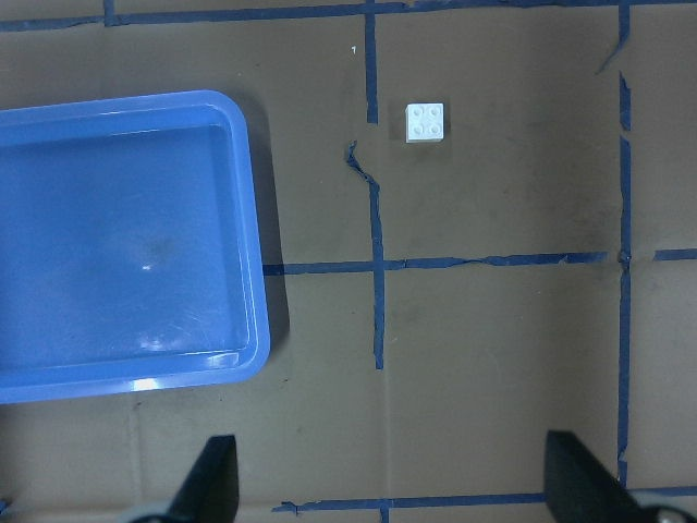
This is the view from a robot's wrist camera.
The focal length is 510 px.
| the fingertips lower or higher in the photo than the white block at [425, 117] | lower |
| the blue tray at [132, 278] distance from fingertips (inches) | 15.6 |
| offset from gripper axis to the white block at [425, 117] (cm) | 5.4 right, 15.4 up |
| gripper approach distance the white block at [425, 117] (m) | 0.315 |
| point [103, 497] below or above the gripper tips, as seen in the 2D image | below |
